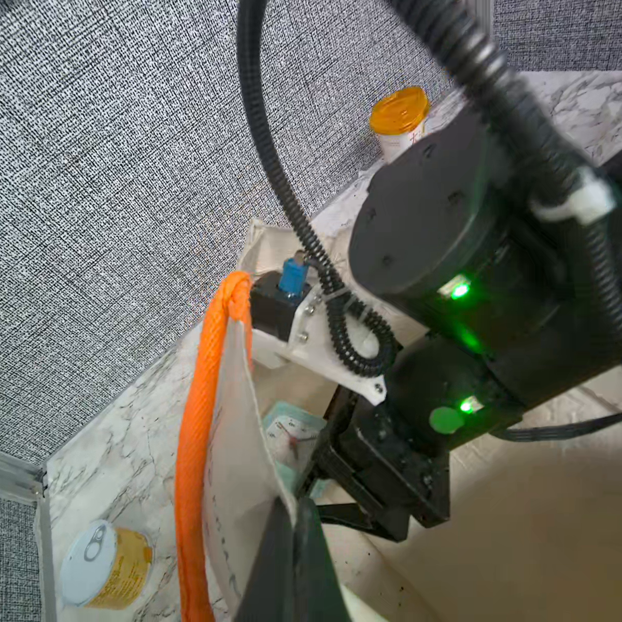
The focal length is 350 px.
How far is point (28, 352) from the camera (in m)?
0.530
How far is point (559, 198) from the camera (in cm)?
9.0
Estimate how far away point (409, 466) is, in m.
0.173
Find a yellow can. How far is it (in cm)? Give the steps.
Location: (107, 562)
Endpoints: (67, 555), (144, 583)
Span in pixels = √((144 − 67)² + (583 − 555)²) = 82 px
True span ≈ 8.8 cm
Depth = focal length × true span / span in pixels = 350 × 8.8 / 82 = 37.6 cm
